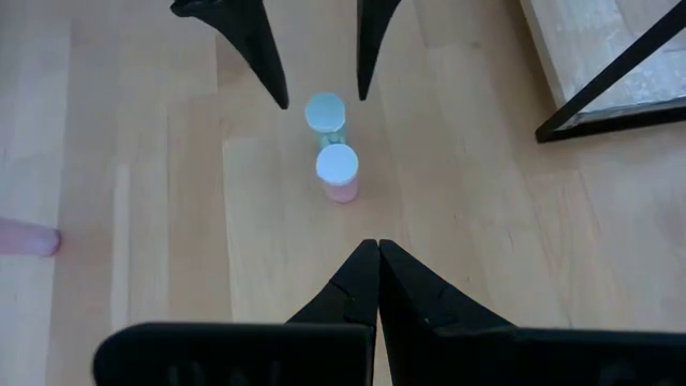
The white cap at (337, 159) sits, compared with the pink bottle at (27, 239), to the right in the photo.
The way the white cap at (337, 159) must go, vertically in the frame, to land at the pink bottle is down.
